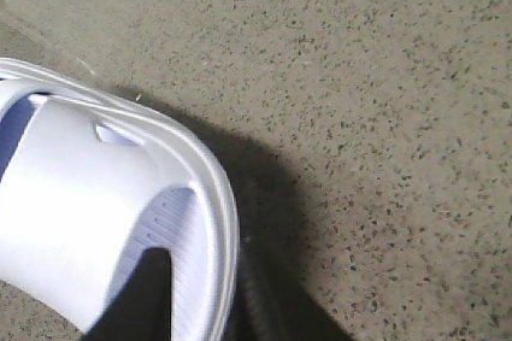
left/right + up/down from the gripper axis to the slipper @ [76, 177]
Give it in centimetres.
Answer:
Go 5.4 cm to the left and 3.8 cm down.
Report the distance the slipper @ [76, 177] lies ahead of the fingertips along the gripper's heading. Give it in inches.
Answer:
Close to 5.2 in.
